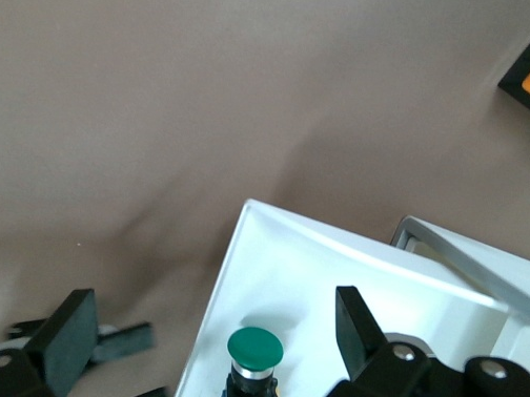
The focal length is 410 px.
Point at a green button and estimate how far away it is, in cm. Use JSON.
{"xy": [255, 347], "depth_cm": 27.2}
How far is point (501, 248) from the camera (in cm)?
37.4
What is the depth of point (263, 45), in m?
0.348
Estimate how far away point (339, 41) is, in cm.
34.8
